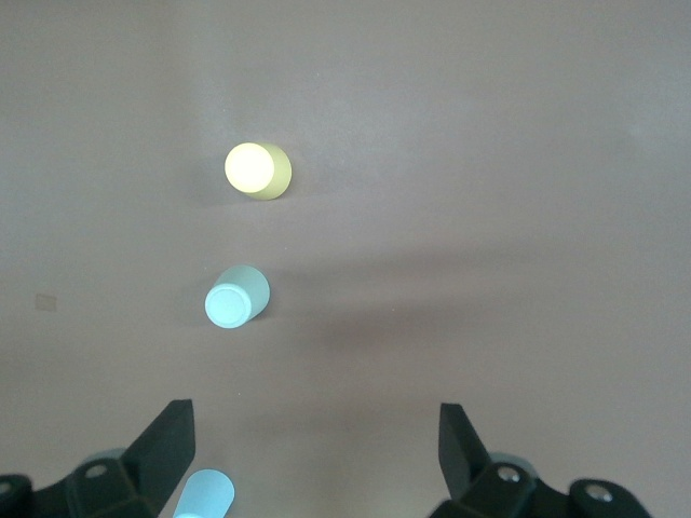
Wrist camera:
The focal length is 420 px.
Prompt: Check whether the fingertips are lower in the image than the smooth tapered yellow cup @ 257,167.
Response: Yes

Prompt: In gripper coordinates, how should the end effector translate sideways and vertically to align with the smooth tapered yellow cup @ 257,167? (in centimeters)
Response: Left 9 cm, then up 13 cm

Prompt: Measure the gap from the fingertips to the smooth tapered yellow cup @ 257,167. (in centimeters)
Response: 37 cm

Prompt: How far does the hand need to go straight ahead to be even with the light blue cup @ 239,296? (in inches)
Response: 13 in

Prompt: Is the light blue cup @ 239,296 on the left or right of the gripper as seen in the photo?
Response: Left

